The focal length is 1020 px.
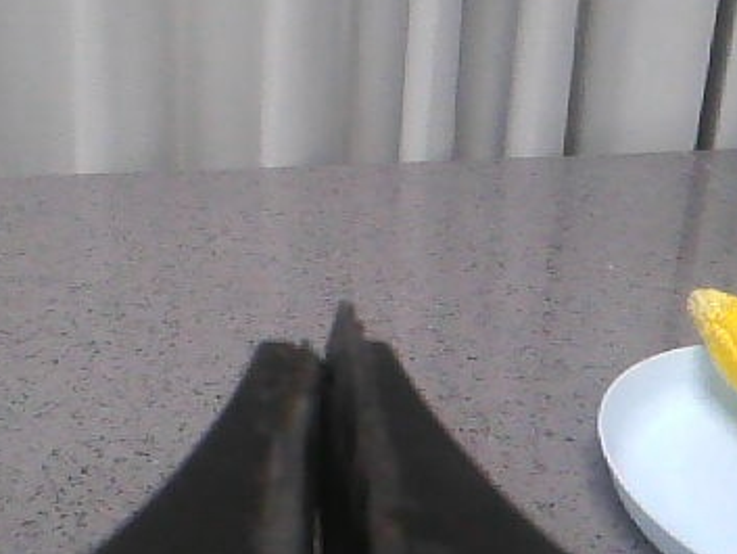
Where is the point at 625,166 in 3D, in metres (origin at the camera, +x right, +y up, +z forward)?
(0.195, 0.085, 0.785)

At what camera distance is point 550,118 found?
2.601 feet

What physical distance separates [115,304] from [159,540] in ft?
1.580

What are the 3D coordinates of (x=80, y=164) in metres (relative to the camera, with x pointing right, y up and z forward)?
(-0.206, 0.080, 0.721)

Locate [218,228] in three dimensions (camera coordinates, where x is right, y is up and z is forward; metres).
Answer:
(-0.094, 0.030, 0.638)

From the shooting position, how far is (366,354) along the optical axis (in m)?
0.111

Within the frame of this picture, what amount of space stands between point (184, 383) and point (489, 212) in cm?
28.7

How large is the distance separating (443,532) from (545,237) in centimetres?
58.4

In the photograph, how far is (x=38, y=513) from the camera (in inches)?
15.17

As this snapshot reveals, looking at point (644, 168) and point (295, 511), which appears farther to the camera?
point (644, 168)

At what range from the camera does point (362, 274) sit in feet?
1.924

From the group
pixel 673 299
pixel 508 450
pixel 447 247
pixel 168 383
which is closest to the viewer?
pixel 508 450

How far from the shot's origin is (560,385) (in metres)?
0.487

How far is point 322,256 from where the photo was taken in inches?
23.95

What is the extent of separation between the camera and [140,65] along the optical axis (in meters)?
0.709

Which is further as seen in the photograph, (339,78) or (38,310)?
(339,78)

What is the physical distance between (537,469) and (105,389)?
0.630ft

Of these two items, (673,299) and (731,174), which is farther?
(731,174)

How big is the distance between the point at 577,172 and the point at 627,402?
1.148ft

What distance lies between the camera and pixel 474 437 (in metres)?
0.444

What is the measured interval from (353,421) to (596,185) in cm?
67.2

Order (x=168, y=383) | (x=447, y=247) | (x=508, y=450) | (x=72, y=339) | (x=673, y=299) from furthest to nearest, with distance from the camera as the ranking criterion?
(x=447, y=247) → (x=673, y=299) → (x=72, y=339) → (x=168, y=383) → (x=508, y=450)

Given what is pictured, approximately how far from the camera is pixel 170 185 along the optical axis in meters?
0.708
